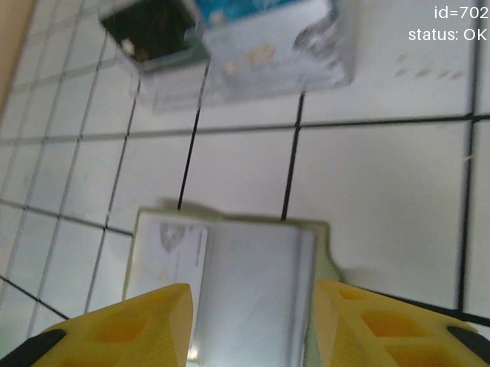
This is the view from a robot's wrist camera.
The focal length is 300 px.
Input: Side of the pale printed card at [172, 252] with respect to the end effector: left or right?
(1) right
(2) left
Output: 2
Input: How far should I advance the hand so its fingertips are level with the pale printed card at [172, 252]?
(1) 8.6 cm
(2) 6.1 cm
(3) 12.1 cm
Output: 3
